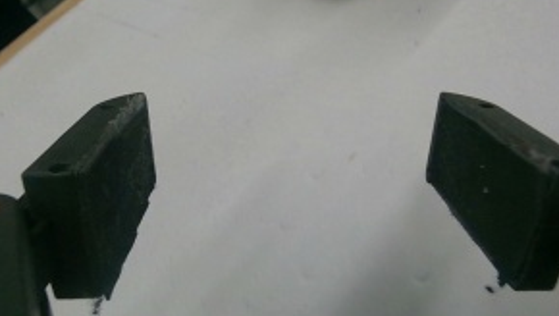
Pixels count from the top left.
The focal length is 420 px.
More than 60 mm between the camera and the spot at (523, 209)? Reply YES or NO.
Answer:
YES
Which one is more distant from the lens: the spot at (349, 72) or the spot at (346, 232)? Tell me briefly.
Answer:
The spot at (349, 72) lies farther out.
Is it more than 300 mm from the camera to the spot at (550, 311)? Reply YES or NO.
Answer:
NO
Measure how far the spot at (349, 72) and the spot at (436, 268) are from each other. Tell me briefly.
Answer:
That's roughly 98 mm.
